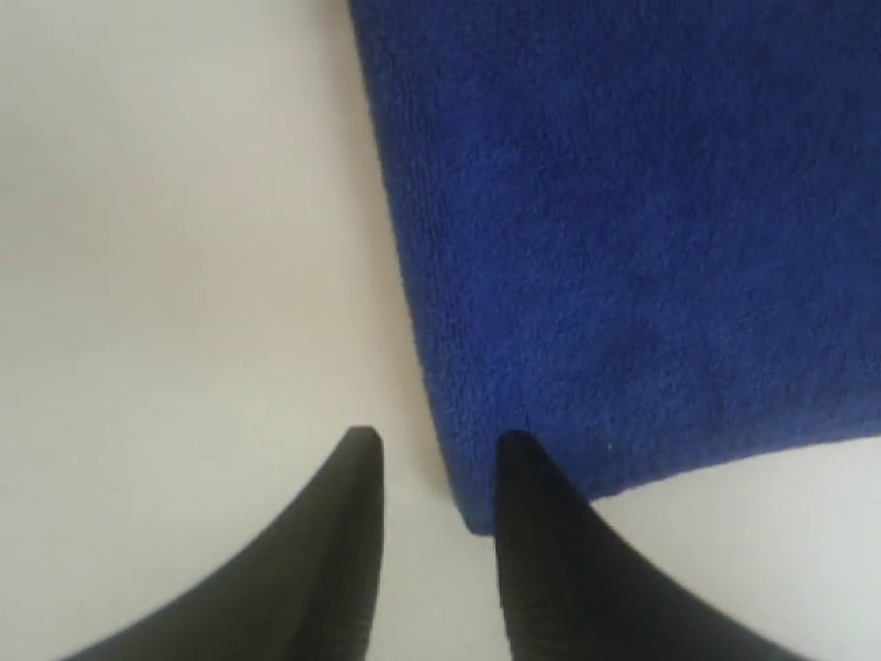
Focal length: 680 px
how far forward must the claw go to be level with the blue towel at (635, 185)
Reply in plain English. Along where the gripper points, the separation between its tips and the blue towel is 5.2 centimetres.
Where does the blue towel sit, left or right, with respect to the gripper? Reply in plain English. Compared with the jaws, the blue towel is off to the right.
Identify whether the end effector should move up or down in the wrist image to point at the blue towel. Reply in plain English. In the camera picture, the jaws need to travel toward the blue towel by going up.
